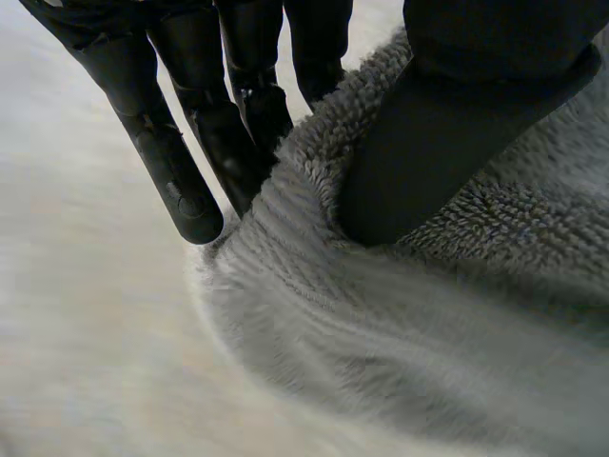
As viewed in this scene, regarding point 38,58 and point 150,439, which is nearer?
point 150,439

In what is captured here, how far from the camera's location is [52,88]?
2.037 feet

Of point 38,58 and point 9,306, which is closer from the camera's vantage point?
point 9,306

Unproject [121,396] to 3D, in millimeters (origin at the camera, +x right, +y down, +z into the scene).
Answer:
(-249, 223, 500)

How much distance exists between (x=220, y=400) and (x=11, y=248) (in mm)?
390

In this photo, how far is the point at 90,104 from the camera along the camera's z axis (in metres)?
0.610

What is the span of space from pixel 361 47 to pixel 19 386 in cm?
72.5

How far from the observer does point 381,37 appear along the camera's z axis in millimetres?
627

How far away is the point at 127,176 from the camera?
0.578 meters

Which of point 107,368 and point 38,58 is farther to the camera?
point 38,58

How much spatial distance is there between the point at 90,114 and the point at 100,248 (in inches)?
9.02

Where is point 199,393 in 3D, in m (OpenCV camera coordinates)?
(-0.142, 0.217, 0.497)

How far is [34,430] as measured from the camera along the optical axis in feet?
1.625

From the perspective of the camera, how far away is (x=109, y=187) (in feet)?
1.886

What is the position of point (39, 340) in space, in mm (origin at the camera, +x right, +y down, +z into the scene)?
(-376, 154, 523)

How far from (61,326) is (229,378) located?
255mm

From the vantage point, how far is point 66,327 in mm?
525

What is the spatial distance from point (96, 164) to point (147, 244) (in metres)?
0.162

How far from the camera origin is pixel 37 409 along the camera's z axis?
1.645ft

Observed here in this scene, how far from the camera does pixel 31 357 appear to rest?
51.8cm

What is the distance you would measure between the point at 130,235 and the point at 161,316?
13.1 cm
